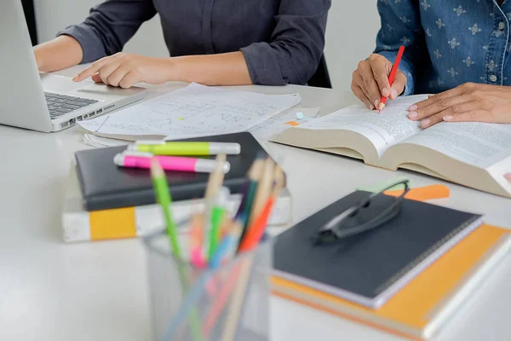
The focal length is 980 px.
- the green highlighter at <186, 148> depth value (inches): 46.4
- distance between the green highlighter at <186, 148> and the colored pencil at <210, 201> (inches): 14.8
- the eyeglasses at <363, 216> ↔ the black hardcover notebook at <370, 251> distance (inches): 3.0
